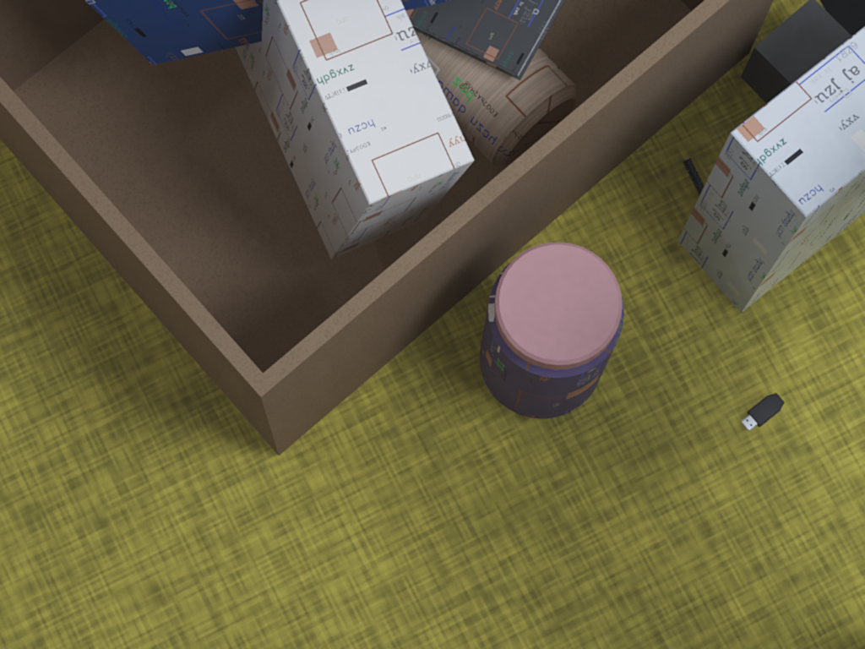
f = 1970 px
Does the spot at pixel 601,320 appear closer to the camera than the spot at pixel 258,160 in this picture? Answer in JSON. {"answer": true}
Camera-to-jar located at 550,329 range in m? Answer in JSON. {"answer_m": 1.08}
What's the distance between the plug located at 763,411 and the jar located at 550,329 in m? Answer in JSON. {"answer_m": 0.20}
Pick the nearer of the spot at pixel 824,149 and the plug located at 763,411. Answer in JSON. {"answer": "spot at pixel 824,149"}
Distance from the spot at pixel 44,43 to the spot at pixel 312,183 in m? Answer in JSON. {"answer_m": 0.21}
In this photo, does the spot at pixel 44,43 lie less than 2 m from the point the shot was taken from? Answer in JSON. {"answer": true}
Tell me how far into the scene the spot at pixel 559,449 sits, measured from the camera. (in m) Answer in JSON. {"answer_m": 1.21}
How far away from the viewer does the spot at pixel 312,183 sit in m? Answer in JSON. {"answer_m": 1.15}
